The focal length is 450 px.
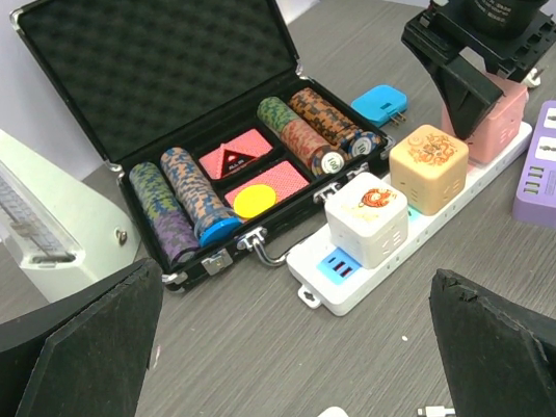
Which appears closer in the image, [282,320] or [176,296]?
[282,320]

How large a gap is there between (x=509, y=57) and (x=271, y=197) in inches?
10.75

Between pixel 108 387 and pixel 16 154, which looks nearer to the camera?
pixel 108 387

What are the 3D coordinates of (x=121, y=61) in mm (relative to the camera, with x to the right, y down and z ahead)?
(-195, -183, 578)

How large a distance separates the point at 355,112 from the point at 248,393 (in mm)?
350

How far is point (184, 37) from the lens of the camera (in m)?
0.594

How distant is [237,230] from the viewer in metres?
0.473

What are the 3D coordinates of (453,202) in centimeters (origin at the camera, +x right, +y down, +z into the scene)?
(17.4, -0.6, 43.4)

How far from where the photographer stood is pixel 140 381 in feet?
0.429

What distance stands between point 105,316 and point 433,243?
39.5 cm

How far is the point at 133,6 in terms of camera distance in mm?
564

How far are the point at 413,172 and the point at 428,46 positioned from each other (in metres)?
0.109

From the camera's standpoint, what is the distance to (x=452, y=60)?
37.9cm

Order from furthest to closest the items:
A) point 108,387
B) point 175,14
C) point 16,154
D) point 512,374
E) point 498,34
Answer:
point 175,14
point 16,154
point 498,34
point 108,387
point 512,374

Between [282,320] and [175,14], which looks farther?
[175,14]

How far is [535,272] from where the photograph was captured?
1.304 ft

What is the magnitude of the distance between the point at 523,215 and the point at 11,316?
575 millimetres

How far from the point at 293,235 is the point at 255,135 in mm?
179

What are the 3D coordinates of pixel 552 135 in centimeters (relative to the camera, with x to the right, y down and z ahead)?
(29.1, -7.7, 45.9)

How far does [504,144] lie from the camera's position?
0.441 meters

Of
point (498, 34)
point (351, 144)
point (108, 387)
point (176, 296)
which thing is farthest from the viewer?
point (351, 144)

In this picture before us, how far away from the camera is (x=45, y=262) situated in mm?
484

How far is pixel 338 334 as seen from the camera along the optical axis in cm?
41.2
